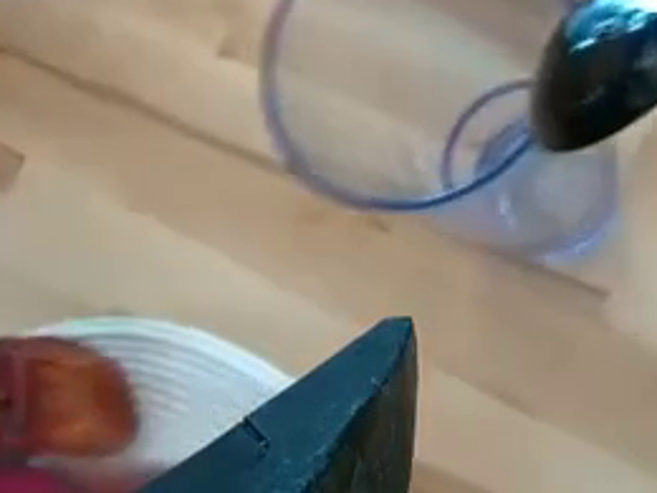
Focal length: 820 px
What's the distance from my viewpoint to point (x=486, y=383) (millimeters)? Approximately 333 millimeters
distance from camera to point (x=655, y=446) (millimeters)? Approximately 295 millimeters
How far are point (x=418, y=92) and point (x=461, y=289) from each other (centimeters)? Approximately 9.3 centimeters
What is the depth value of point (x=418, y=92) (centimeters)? Approximately 37.6 centimeters
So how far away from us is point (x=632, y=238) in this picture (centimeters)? Approximately 31.5 centimeters
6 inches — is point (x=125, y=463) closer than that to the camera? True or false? False
